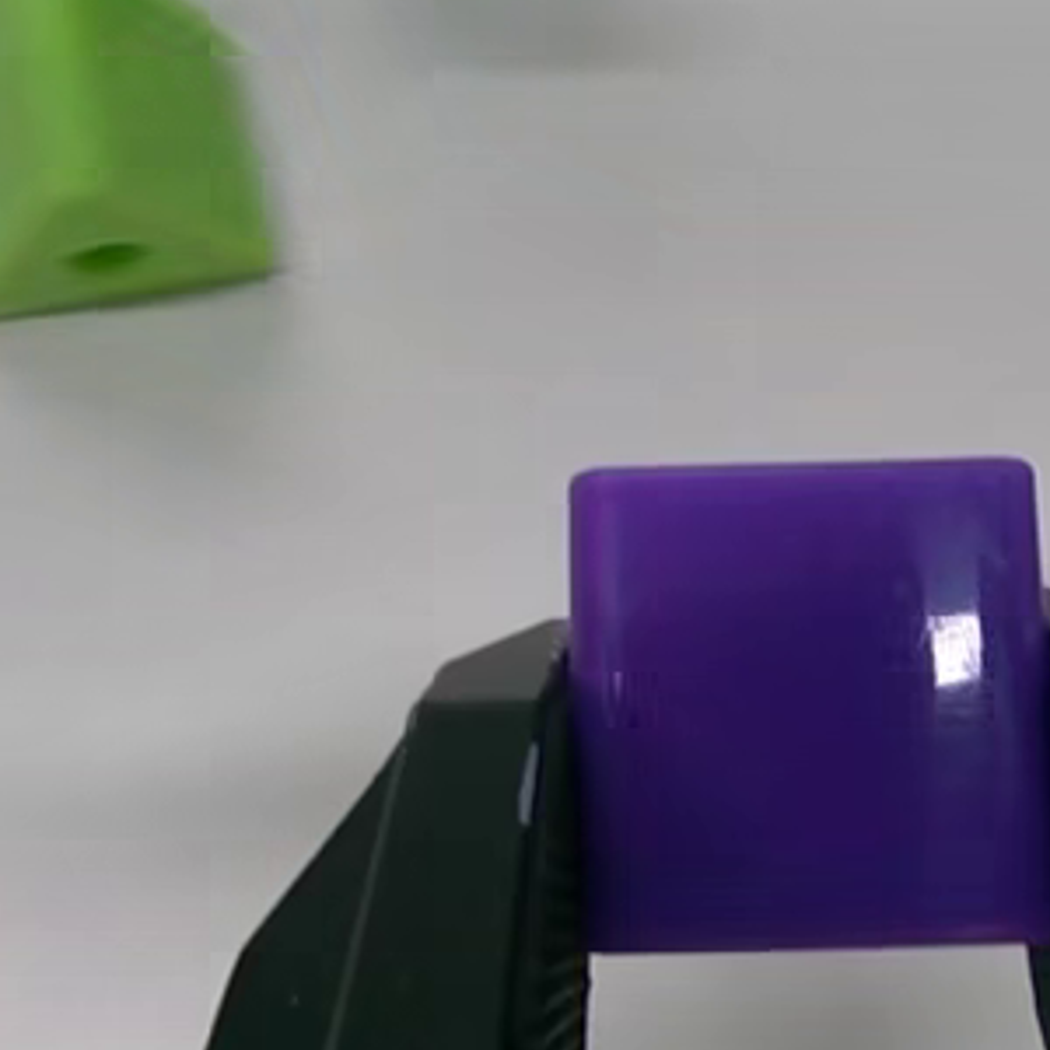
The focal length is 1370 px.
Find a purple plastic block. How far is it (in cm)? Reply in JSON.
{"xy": [810, 645], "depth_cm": 8.3}
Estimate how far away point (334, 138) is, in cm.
15.7
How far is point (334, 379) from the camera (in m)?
0.15
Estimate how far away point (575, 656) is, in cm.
8.5
